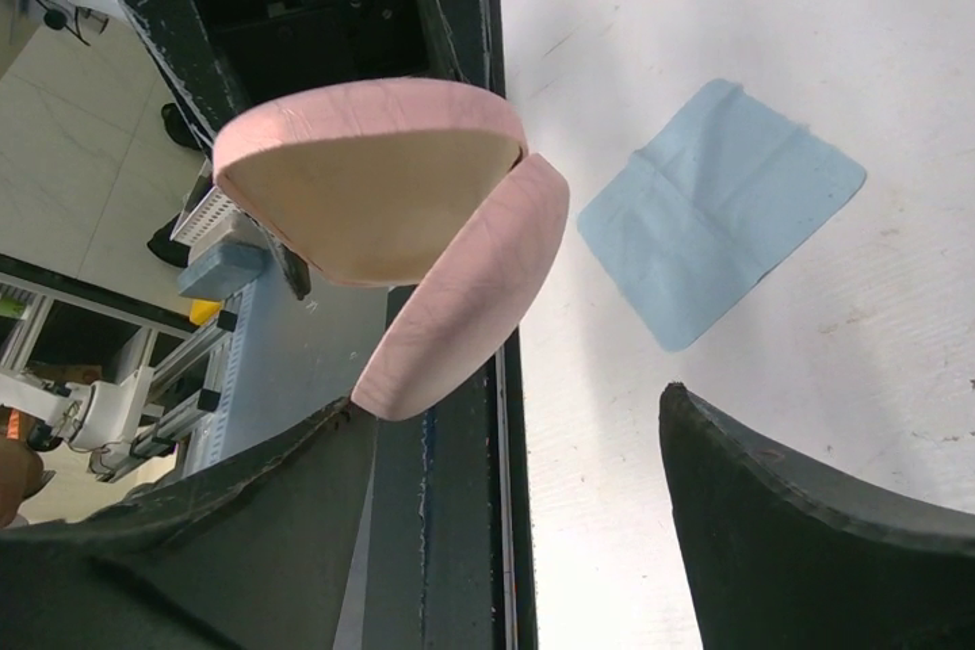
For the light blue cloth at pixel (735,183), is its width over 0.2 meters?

nope

